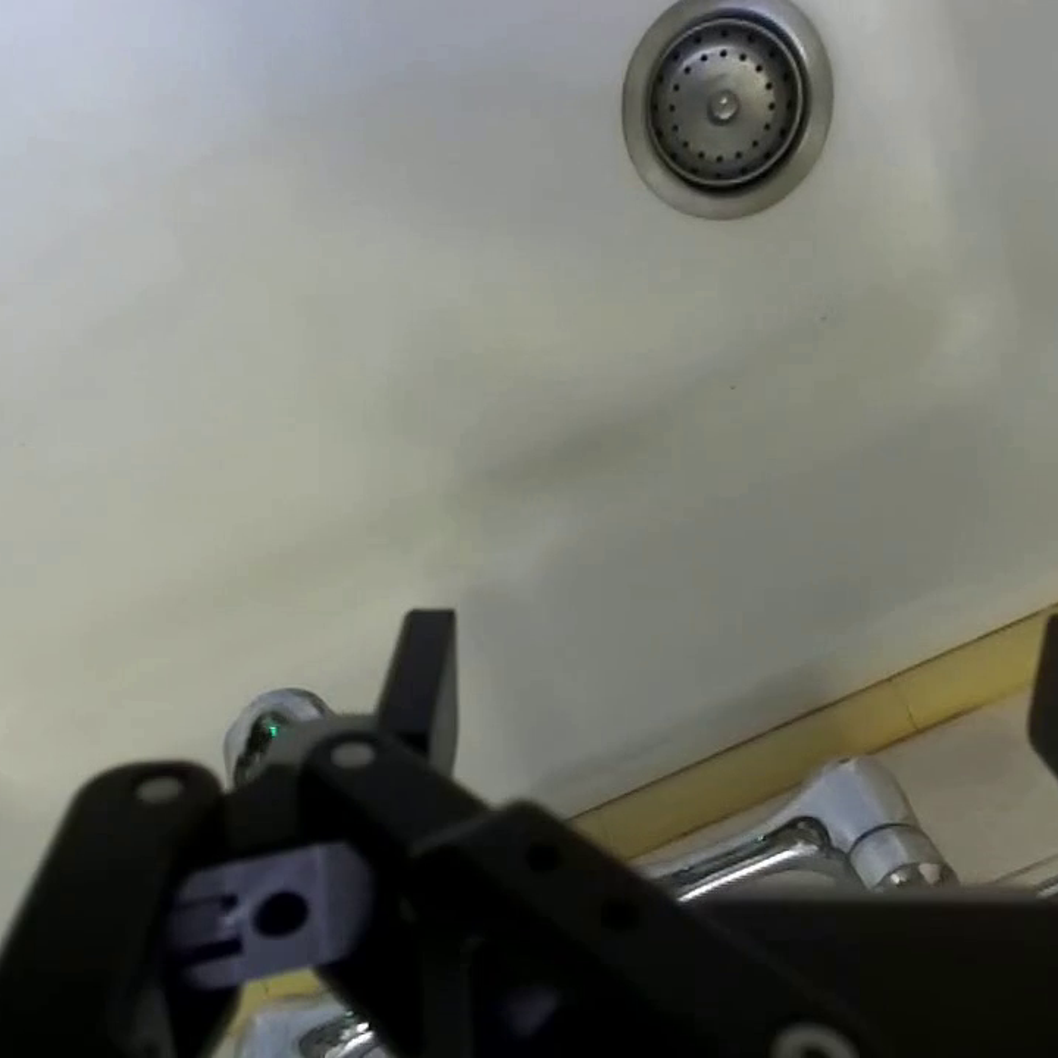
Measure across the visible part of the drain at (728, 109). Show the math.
True size ≈ 10.8 cm
Opposite edges: (623, 109), (829, 109)
Size in pixels = 829 − 623 = 206 px
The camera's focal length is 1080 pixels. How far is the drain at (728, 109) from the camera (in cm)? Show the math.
Distance = focal length × true size / size in pixels = 1080 × 10.8 / 206 = 56.6 cm
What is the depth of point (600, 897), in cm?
8.7
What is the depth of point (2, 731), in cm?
62.4
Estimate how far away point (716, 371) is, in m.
0.60
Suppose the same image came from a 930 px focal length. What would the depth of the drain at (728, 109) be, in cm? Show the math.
Distance = focal length × true size / size in pixels = 930 × 10.8 / 206 = 48.8 cm
